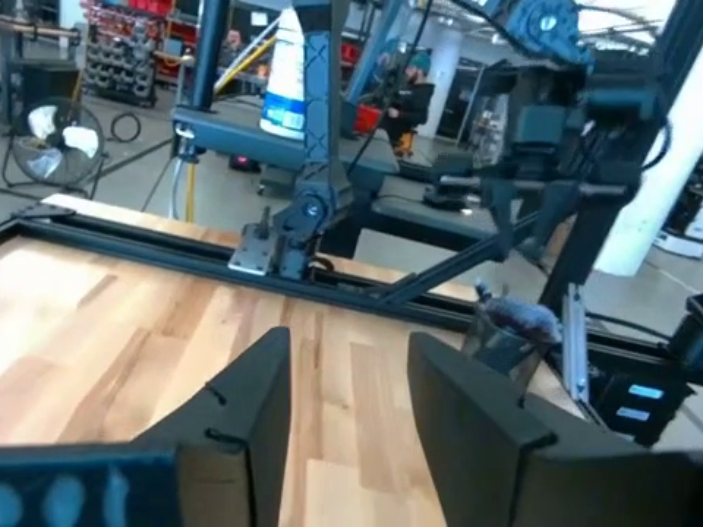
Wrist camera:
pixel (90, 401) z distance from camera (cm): 36.9
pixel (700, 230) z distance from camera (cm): 506.1
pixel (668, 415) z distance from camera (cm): 71.6
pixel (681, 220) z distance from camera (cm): 507.6
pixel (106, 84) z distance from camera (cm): 440.6
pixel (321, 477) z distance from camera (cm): 36.9
